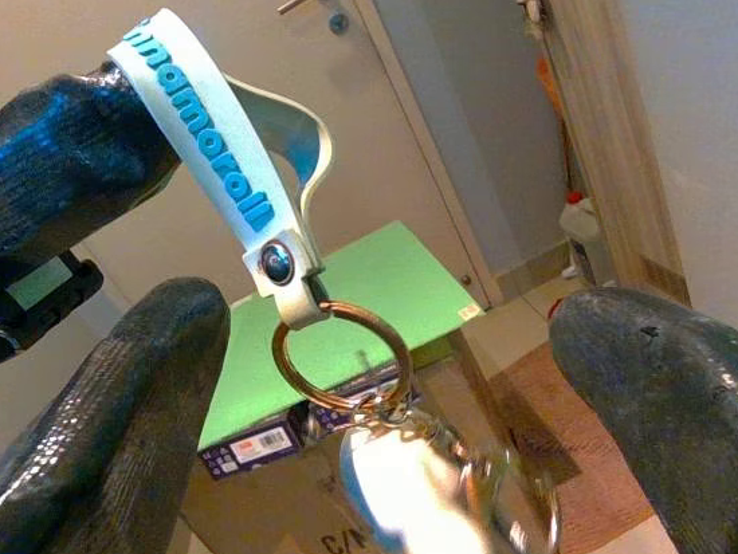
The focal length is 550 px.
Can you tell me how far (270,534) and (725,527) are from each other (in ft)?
2.986

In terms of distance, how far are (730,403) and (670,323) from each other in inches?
0.54

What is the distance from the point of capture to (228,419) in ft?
2.377

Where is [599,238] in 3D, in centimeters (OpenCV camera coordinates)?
(51.8, -8.8, 122.8)

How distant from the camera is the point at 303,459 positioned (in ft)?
2.608

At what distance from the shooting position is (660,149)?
615mm

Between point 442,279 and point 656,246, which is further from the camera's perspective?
point 656,246

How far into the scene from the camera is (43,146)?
0.107m

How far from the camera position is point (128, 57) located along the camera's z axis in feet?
0.340

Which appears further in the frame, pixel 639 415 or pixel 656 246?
pixel 656 246

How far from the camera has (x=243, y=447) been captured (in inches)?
27.17

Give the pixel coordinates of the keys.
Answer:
(392, 470)

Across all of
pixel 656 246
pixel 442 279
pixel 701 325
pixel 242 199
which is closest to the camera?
pixel 701 325

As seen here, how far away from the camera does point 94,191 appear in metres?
0.112

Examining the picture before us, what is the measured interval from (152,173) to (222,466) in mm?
664

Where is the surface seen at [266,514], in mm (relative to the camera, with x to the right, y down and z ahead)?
(-161, 371, 849)

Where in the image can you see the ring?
(340, 353)

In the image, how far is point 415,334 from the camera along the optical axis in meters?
0.694

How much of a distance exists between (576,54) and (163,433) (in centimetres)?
104.5
